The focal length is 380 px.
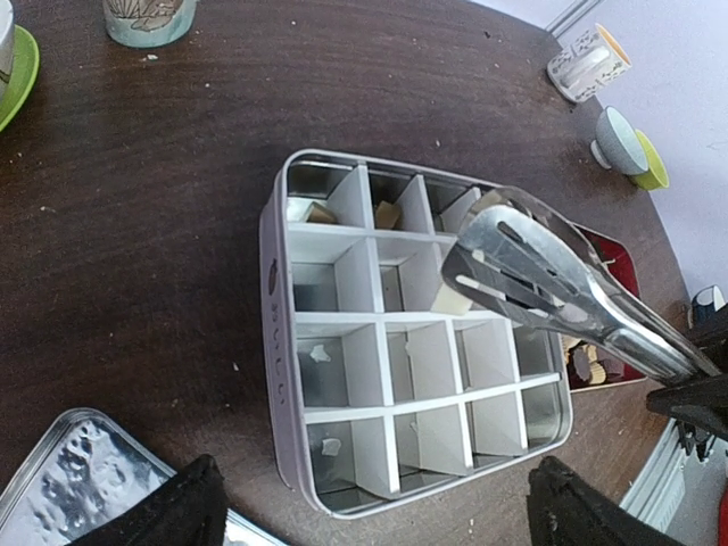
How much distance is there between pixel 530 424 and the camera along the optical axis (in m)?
0.242

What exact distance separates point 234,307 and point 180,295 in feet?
0.105

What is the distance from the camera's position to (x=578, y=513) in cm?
6.5

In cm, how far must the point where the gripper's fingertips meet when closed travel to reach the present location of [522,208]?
9.5

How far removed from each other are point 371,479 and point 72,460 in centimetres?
15.7

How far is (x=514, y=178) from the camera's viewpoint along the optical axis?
0.363 m

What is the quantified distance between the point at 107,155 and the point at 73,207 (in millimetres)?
41

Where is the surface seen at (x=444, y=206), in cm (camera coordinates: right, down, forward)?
(5.1, -5.6, 26.8)

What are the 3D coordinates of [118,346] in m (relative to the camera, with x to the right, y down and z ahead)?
(-0.134, 0.033, 0.170)

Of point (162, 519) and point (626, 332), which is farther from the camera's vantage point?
point (626, 332)

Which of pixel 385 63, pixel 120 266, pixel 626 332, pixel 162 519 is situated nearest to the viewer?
pixel 162 519

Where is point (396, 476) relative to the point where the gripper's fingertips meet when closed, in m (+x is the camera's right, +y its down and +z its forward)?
(0.010, 0.037, 0.071)

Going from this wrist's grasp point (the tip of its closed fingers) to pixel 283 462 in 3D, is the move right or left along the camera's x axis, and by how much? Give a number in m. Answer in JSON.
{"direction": "left", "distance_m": 0.047}

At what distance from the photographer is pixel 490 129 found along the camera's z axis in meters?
0.372

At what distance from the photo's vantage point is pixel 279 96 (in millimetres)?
263

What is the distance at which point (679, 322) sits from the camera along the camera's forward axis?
49.0cm

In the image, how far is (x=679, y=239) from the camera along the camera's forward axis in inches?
22.84

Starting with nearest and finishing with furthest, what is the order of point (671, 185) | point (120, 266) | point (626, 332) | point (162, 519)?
1. point (162, 519)
2. point (626, 332)
3. point (120, 266)
4. point (671, 185)

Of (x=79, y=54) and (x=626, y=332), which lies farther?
(x=79, y=54)

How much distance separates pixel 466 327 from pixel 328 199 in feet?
0.395

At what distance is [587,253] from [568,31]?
830 mm

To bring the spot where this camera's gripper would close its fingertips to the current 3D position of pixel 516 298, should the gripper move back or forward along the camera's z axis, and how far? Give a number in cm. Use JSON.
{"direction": "forward", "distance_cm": 4.8}

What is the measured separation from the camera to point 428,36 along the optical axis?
38.6 centimetres

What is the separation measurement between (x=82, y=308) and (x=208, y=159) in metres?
0.121

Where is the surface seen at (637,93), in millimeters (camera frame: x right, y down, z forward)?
(531, -382, 579)

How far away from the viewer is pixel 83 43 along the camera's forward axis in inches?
7.80

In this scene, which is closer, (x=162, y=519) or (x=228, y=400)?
(x=162, y=519)
